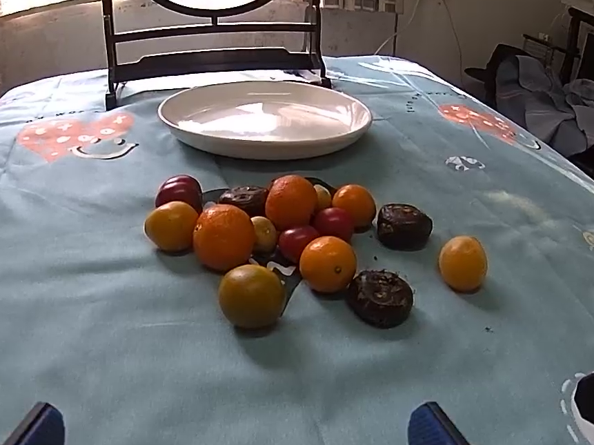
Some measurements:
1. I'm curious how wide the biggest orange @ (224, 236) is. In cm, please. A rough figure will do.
4
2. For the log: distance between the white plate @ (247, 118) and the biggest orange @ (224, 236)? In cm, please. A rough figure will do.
30
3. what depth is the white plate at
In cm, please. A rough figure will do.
52
